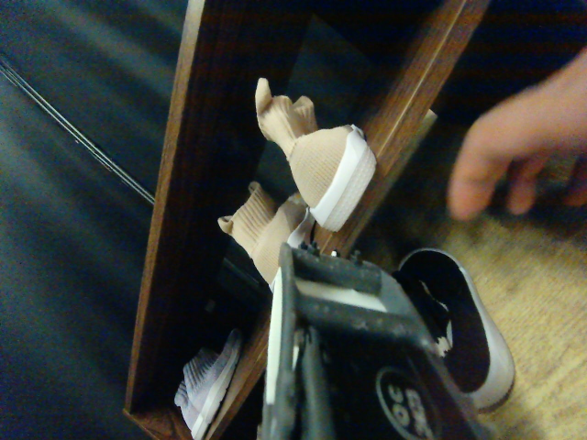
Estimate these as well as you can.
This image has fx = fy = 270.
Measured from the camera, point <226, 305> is 398 millimeters away.
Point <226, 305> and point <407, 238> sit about 274 millimeters from each other.
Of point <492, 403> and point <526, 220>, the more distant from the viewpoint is point <526, 220>.
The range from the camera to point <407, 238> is 304 millimeters.
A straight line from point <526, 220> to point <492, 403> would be 117 millimeters long.
